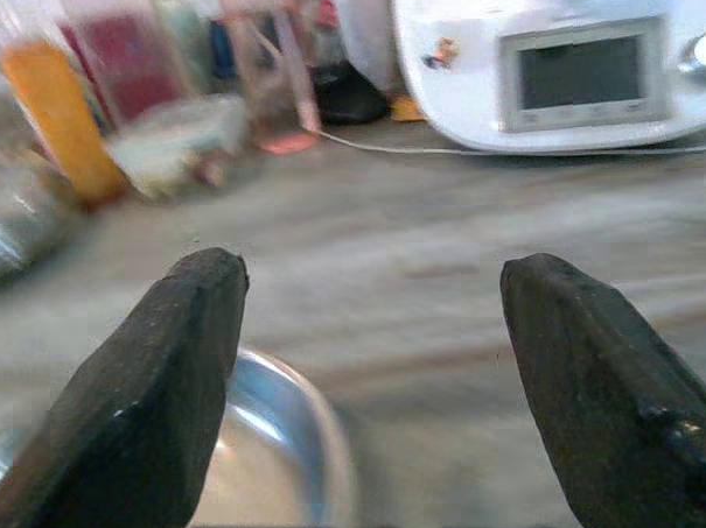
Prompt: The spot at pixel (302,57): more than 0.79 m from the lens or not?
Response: no

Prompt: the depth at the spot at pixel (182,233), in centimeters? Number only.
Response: 38.6

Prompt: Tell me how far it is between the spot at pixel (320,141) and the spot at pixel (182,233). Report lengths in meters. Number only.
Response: 0.204

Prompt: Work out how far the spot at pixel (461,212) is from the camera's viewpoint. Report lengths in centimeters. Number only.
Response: 34.6

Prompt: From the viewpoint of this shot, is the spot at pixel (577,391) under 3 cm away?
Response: no

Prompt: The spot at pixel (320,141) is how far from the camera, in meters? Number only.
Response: 0.521

